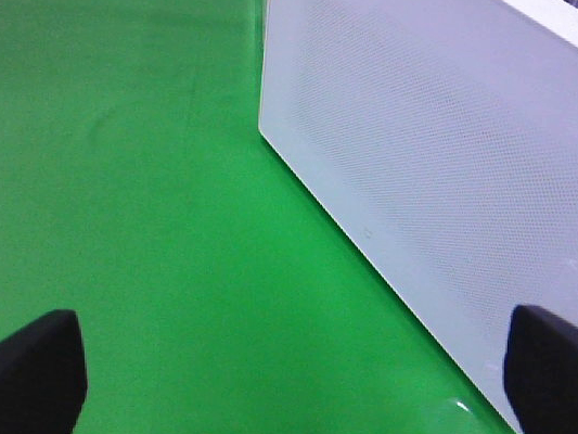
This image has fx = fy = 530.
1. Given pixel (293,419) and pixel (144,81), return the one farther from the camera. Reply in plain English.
Seen from the camera, of pixel (293,419) and pixel (144,81) the further one is pixel (144,81).
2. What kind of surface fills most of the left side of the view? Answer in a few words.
A smooth, plain green surface
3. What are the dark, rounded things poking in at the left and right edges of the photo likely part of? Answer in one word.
Gripper
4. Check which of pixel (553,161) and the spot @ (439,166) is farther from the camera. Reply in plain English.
Comparing the spot @ (439,166) and pixel (553,161), the more distant object is the spot @ (439,166).
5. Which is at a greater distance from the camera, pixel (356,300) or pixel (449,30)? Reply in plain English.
Between pixel (356,300) and pixel (449,30), the one lying at greater depth is pixel (356,300).
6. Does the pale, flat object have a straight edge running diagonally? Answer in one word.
Yes
